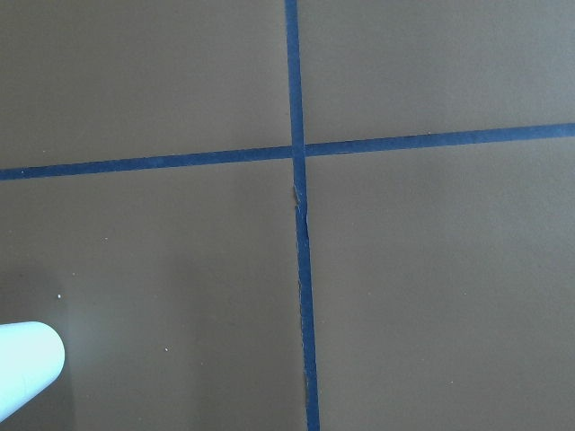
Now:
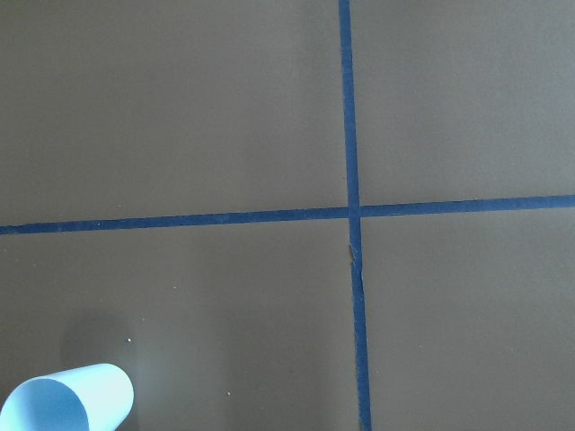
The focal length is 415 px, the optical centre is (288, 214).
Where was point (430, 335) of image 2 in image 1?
[380, 281]
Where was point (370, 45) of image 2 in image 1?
out of view
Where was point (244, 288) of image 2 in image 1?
[181, 237]
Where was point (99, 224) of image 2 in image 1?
[23, 171]
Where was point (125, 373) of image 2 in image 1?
[55, 331]
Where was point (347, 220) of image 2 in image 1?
[290, 160]
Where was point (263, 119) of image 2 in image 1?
[198, 51]
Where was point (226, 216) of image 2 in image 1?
[160, 160]
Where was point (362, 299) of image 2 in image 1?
[307, 245]
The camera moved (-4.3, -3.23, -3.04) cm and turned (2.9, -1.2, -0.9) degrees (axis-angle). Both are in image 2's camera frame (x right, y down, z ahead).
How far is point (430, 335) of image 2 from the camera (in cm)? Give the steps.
Match in image 1: (380, 281)
Lens distortion: small
Corrected for the turn = (380, 281) rotated by (-2.9, 1.2, 0.9) degrees = (389, 305)
Disparity in x = 389 - 430 = -41 px
Pixels from centre = 389 - 288 = 101 px
Depth = (focal length * move right - pixels from centre * move ahead) / disparity = (415 * (-4.3) - 101 * (-3.04)) / (-41) = (-1784.5 - (-307.04)) / (-41) = -1477.46 / (-41) = 36.0 cm
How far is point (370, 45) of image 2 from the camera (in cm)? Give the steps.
Match in image 1: out of view, so can't triangulate
Depth by eye: about 38.1 cm
